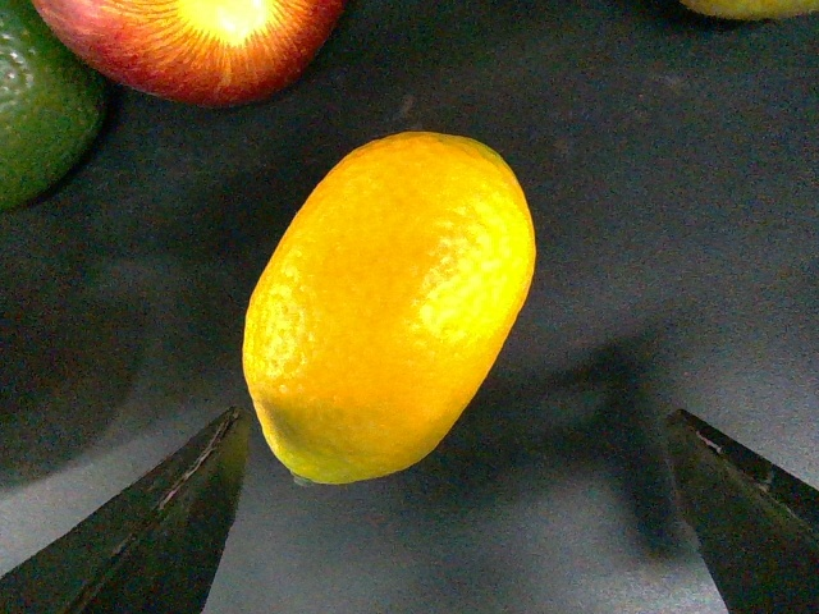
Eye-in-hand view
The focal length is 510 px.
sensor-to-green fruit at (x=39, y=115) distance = 126 mm
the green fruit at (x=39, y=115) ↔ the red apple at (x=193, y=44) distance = 52 mm
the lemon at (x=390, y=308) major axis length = 78 mm
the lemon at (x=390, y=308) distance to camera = 91 mm
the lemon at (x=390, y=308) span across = 50 mm
